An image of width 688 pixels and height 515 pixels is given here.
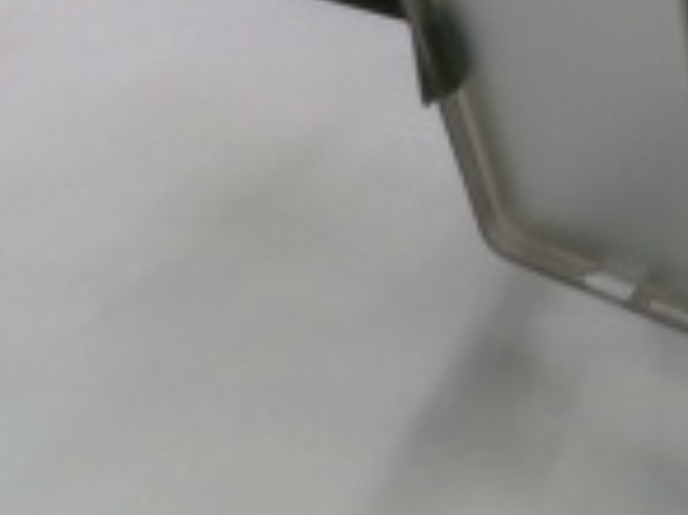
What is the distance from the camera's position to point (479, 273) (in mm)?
367

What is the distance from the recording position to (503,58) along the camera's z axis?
0.25m

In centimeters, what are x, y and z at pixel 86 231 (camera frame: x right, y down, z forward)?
(-9.0, -0.9, 34.9)

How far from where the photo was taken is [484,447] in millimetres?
289

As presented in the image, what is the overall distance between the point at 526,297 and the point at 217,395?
0.403 ft

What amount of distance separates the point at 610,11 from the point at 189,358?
0.16 m

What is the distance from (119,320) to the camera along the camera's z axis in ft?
1.02

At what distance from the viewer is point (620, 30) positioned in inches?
8.16

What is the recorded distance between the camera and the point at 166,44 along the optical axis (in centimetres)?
50.6

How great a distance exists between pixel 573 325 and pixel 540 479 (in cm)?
8.1

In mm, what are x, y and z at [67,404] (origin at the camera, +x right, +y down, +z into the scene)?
(-75, 39, 274)

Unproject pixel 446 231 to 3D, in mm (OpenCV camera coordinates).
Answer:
(38, -10, 390)

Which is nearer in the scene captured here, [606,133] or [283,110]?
[606,133]

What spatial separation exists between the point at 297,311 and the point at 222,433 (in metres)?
0.07

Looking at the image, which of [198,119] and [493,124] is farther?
[198,119]

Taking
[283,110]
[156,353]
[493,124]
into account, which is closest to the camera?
[493,124]

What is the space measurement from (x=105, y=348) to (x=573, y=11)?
6.47 inches

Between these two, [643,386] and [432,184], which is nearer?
[643,386]

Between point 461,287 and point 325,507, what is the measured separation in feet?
0.39

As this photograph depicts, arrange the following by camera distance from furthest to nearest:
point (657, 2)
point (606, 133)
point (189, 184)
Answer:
point (189, 184), point (606, 133), point (657, 2)

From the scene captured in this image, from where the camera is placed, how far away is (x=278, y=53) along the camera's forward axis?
1.709ft

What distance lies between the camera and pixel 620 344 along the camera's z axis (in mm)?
343

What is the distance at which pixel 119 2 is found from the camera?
551mm
